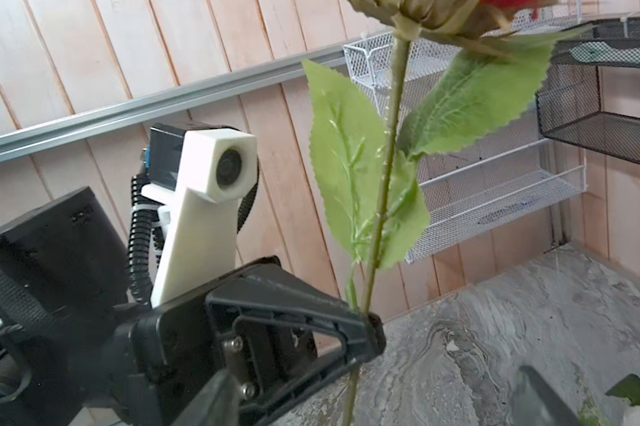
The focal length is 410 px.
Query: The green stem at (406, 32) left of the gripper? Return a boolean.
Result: false
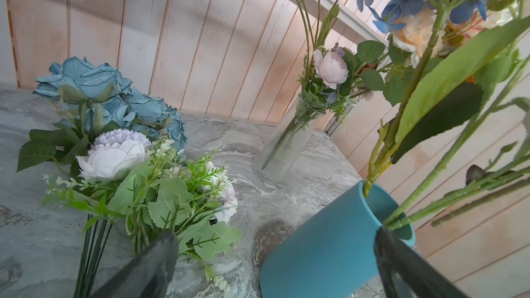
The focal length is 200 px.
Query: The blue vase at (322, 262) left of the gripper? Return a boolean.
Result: false
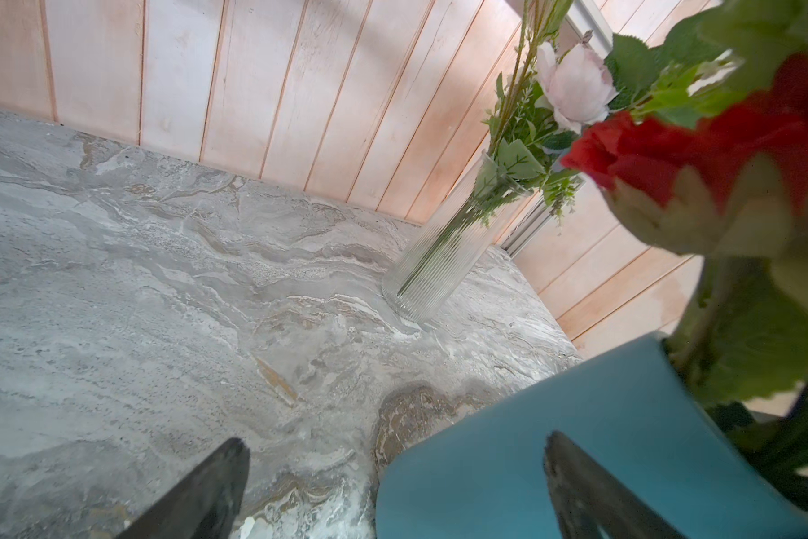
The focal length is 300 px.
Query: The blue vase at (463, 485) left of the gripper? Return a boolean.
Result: false
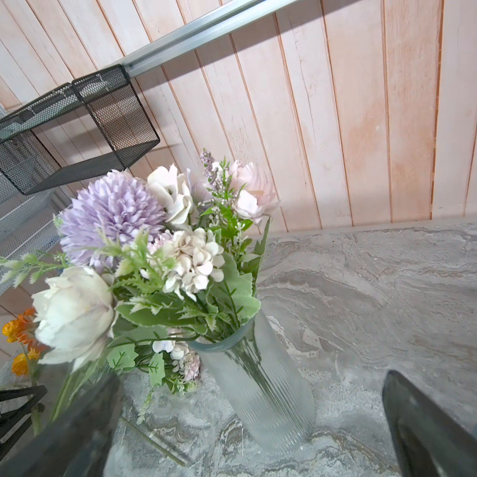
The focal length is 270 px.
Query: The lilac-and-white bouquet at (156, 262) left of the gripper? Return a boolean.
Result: true
